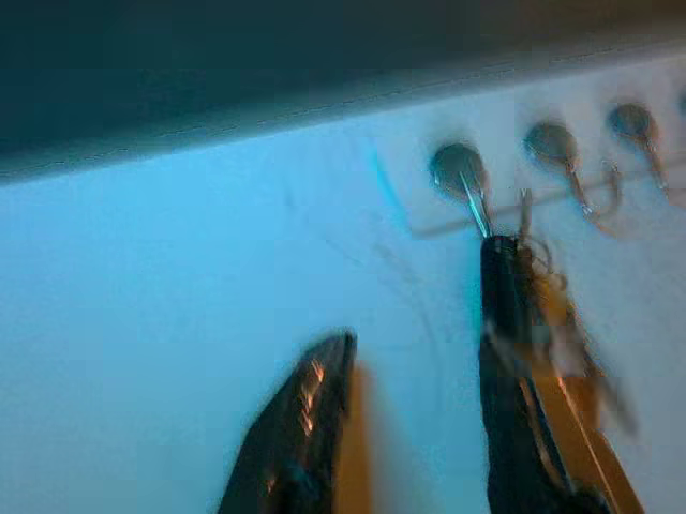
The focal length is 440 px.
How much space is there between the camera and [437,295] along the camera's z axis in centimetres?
12.7

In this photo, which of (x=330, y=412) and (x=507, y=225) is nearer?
(x=330, y=412)

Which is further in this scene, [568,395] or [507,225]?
[507,225]

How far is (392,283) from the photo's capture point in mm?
127

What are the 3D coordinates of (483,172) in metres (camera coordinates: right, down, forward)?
(0.044, -0.027, 0.141)

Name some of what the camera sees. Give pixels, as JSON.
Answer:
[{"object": "keys", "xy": [552, 311]}]

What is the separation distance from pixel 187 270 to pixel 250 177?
0.034 m

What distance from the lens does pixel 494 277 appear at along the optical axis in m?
0.117

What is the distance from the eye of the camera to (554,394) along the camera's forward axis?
0.262ft

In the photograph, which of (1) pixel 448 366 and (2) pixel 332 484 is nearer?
(2) pixel 332 484

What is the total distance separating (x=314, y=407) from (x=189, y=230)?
7.3 centimetres

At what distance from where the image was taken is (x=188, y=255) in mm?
123

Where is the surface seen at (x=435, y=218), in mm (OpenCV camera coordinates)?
(27, -11, 134)

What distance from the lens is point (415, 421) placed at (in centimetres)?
11.5

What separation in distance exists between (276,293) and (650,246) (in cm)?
12.1

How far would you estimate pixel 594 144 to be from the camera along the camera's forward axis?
15.1cm

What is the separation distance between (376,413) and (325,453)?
46 mm

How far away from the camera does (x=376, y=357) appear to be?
0.120 meters
